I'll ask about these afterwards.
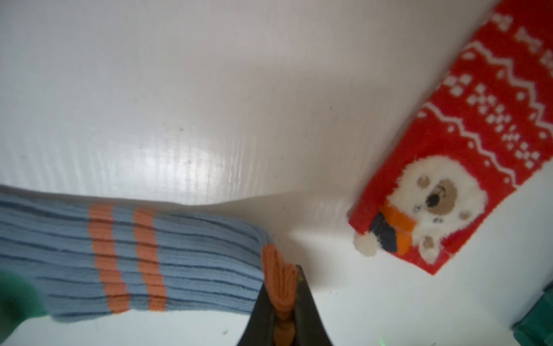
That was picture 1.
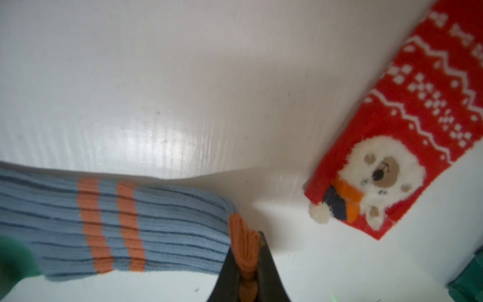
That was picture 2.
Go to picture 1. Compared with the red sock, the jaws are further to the left in the image.
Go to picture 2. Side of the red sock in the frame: right.
